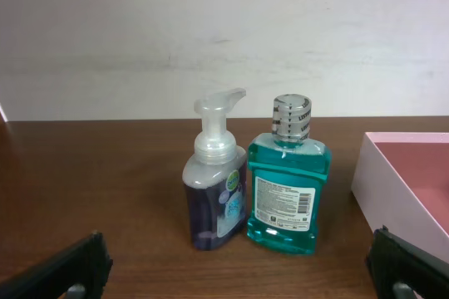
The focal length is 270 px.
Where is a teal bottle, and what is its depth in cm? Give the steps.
Position in the image: (288, 158)
Opposite edges: (252, 173), (327, 174)
Apparent size = √((327 - 252)² + (174 - 173)²) = 75 px
Real size ≈ 7.0 cm
Distance = focal length · real size / apparent size = 270 · 7.0 / 75 = 25.2 cm
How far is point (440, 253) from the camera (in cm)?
20.4
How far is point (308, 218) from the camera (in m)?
0.263
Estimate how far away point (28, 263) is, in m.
0.293
